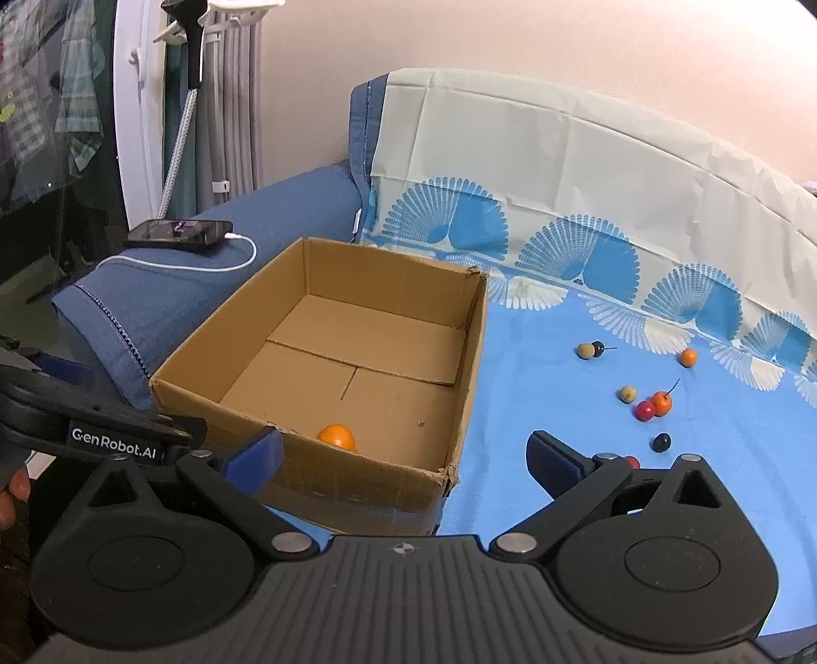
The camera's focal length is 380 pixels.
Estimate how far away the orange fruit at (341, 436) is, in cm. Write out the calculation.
Real span: about 3.4 cm
Edge pixels: (322, 429), (354, 441)
Apparent span = sqrt((354 - 322)^2 + (441 - 429)^2) = 34 px
Depth = focal length * real span / apparent span = 380 * 3.4 / 34 = 38.0 cm
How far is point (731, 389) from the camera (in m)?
0.536
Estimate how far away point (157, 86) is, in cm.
73.5
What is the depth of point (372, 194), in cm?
80.0
